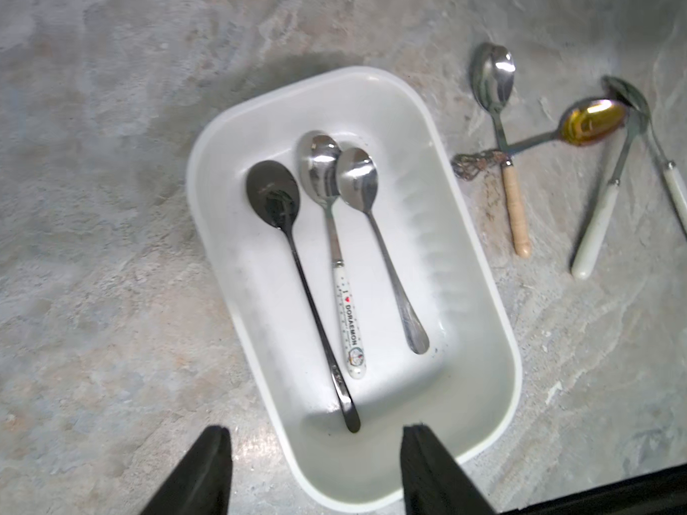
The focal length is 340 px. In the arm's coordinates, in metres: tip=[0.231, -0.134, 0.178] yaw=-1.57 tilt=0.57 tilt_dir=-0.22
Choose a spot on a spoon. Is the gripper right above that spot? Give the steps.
Spoon: pixel (270, 184)
Where the gripper would land: (287, 339)
Offset right in the image ≈ -0.014 m
Offset up in the image ≈ 0.111 m
Image right, in the arm's axes = (cos(yaw), sin(yaw)) = (cos(-1.57), sin(-1.57)) = (0.001, -1.000)
Image up, in the arm's axes = (-sin(yaw), cos(yaw)) = (1.000, 0.001)
Move = offset right × image right + offset up × image up = -0.014 × (0.001, -1.000) + 0.111 × (1.000, 0.001) = (0.111, 0.014) m
Target = tip + move = (0.231, -0.134) + (0.111, 0.014) = (0.342, -0.120) m
Distance to move = √(0.111² + 0.014²) = 0.112 m
Lined up (within 0.02 m)? 0.112 ≥ 0.02, so no
